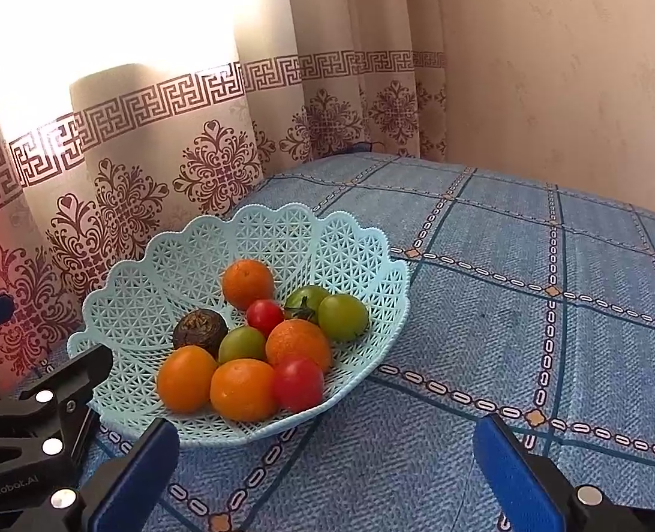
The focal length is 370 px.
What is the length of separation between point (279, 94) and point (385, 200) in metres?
0.26

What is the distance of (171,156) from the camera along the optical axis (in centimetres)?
44.1

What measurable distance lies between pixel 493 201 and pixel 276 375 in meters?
0.34

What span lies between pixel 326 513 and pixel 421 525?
1.81 inches

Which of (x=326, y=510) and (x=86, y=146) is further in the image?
(x=86, y=146)

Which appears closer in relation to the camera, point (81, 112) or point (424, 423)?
point (424, 423)

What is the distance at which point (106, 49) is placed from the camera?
0.33m

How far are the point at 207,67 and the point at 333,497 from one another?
45.8cm

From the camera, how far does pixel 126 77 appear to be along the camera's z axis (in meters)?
0.36

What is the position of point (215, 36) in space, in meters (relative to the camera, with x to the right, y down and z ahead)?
(-0.138, -0.296, 0.390)

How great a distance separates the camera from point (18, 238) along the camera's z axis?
0.22m

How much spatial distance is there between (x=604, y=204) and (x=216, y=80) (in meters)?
0.53

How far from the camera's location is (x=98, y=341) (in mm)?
208

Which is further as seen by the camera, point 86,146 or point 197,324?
point 86,146

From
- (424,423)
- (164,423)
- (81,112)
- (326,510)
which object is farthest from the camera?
(81,112)

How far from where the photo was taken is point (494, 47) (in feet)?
2.81

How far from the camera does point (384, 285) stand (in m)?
0.23

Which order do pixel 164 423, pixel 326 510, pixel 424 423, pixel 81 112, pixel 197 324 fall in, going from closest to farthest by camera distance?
pixel 164 423 < pixel 326 510 < pixel 424 423 < pixel 197 324 < pixel 81 112

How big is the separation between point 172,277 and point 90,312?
7.8cm

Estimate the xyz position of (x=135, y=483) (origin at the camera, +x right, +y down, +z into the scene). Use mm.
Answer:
(-47, 51, 69)

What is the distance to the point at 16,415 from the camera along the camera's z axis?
0.273 ft

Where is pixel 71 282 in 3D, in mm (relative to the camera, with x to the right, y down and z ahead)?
(-256, 8, 307)

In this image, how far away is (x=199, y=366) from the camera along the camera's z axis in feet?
0.64
